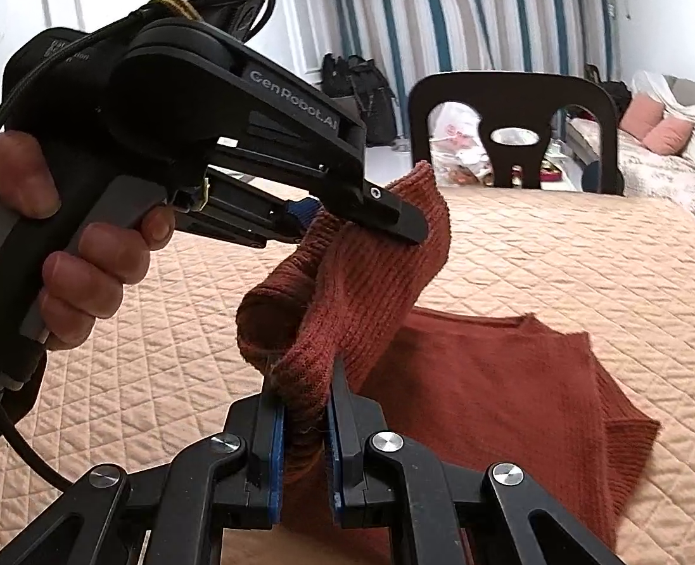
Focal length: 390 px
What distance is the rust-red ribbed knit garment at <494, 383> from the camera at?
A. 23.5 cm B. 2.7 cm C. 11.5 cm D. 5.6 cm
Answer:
A
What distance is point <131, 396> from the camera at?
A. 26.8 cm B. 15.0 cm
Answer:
A
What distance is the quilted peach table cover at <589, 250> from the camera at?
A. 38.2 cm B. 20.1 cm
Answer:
A
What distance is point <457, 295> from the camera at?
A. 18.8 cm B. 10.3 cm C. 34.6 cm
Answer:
C
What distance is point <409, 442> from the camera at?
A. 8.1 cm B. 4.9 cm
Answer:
A
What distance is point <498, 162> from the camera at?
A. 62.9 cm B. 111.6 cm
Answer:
A
